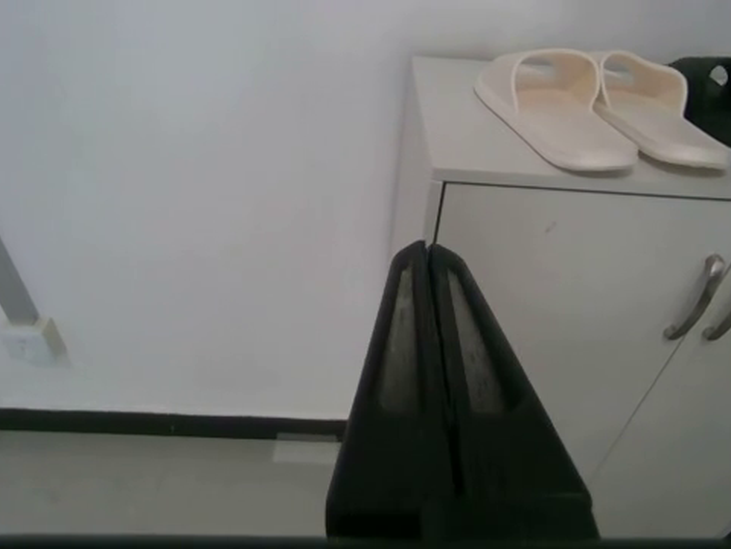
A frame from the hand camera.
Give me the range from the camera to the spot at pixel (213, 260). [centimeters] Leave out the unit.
69.0
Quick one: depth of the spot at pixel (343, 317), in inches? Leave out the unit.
29.5
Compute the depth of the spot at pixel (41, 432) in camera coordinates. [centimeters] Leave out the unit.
90.4
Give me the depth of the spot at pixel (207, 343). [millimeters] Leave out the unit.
785
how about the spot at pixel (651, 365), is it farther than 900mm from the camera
no
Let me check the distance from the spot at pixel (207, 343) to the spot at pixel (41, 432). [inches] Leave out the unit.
15.5
